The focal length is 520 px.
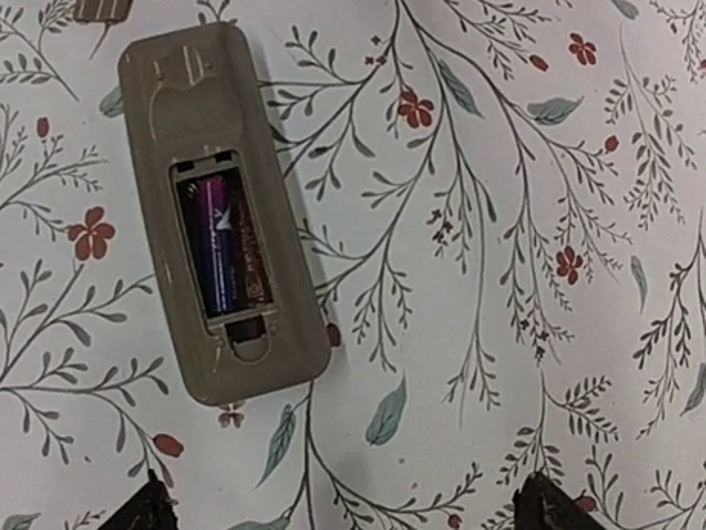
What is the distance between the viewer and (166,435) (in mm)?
168

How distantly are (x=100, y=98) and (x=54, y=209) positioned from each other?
4.6 cm

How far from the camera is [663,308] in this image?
0.682ft

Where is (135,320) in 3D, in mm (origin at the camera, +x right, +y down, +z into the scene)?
(-76, 20, 171)

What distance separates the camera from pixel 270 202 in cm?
16.6

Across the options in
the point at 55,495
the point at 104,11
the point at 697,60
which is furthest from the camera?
the point at 697,60

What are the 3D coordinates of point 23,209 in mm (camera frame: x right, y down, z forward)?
(-123, -20, 168)

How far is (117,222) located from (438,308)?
121mm

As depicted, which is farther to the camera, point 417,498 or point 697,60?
point 697,60

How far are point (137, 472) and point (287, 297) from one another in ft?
0.278

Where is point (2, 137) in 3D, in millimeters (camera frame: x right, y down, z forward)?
(-138, -49, 169)

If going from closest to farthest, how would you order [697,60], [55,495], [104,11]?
[55,495] → [104,11] → [697,60]

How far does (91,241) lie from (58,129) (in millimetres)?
47

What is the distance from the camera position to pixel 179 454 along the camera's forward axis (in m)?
0.168

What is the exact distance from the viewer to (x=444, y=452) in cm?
18.4

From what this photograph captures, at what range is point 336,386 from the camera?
180 mm

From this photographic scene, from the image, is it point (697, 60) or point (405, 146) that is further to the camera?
point (697, 60)

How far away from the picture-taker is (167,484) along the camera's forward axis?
6.54 inches

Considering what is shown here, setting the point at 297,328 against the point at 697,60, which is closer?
the point at 297,328

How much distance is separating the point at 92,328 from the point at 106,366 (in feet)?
0.047

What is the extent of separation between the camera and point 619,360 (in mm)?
201

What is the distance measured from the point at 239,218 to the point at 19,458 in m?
0.123

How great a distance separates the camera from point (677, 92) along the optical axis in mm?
226
